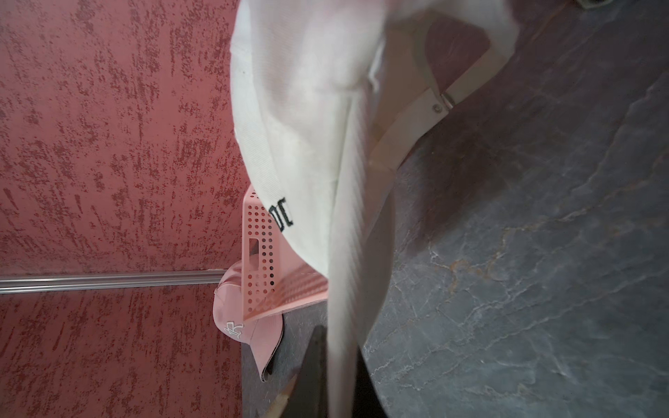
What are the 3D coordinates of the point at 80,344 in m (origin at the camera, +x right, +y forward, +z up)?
(-0.668, 0.626, -0.351)

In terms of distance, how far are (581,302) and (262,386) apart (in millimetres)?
611

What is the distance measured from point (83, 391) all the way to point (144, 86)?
73.6 centimetres

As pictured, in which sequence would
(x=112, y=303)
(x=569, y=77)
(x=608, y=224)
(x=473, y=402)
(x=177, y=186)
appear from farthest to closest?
1. (x=112, y=303)
2. (x=177, y=186)
3. (x=473, y=402)
4. (x=569, y=77)
5. (x=608, y=224)

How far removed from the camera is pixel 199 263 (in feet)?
2.620

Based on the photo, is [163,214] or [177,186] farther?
[163,214]

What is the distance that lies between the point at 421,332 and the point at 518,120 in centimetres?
18.8

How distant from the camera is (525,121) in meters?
0.172

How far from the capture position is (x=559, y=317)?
0.482ft

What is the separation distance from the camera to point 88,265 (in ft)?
2.148

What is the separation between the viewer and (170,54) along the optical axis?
31.6 centimetres

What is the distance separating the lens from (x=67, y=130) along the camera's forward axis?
0.358 m

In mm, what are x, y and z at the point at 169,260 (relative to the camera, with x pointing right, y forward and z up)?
(-507, 740, -164)

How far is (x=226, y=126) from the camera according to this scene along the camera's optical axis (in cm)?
42.1

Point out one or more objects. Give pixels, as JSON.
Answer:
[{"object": "pale brim", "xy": [377, 268]}]

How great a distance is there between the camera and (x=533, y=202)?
0.164m

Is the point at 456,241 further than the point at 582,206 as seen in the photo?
Yes

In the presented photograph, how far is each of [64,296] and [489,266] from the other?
101.1 cm
